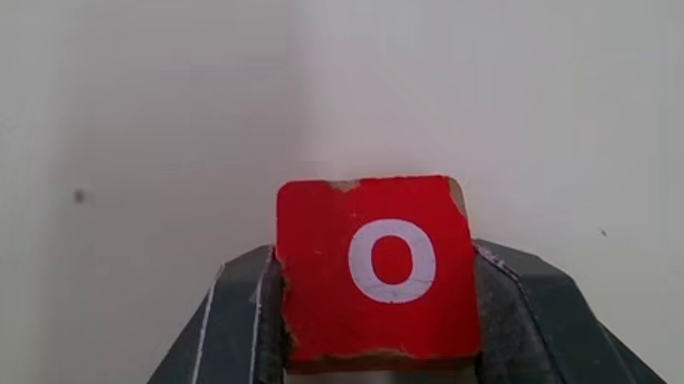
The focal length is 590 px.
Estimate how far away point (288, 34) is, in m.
0.123
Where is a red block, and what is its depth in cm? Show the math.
Location: (373, 250)
Edges: (373, 178), (381, 367)
Apparent size = √((381 - 373)² + (367 - 178)²) = 189 px
Physical size ≈ 3.1 cm
Depth = focal length × physical size / apparent size = 590 × 3.1 / 189 = 9.7 cm
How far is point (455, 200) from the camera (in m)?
0.098
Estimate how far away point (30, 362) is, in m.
0.098
